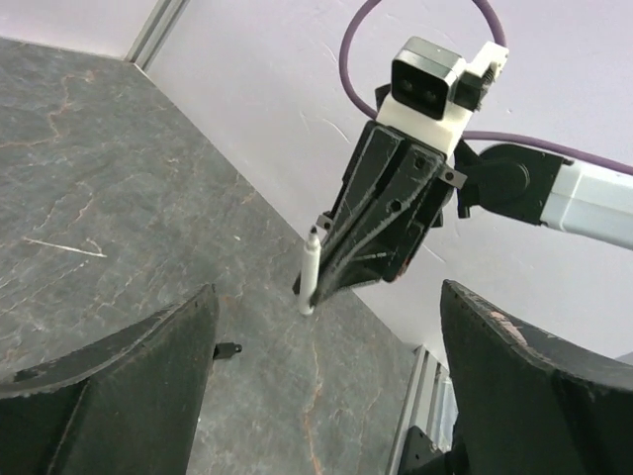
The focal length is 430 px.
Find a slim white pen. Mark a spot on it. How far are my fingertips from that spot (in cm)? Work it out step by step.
Where the fingertips would meet: at (328, 292), depth ~ 14.9 cm
Slim white pen: at (311, 256), depth ~ 25.2 cm
Ahead = object depth - fingertip depth = 25.2 - 14.9 = 10.3 cm
Right of the fingertips ~ -1.2 cm
Down from the fingertips ~ -0.8 cm
Total distance = sqrt(ahead**2 + right**2 + down**2) = sqrt(10.3**2 + (-1.2)**2 + (-0.8)**2) = 10.4 cm
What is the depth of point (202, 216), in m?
0.57
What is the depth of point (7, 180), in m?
0.39
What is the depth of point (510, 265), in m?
0.68
